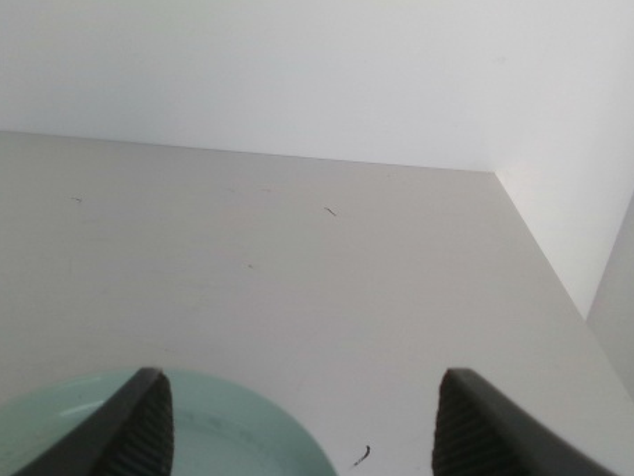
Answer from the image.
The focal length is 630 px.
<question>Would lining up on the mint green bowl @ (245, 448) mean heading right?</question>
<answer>nope</answer>
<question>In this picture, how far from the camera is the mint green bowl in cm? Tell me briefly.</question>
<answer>Roughly 30.9 cm.</answer>
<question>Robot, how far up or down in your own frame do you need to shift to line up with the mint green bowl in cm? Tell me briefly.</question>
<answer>Should be 13.2 cm down.</answer>
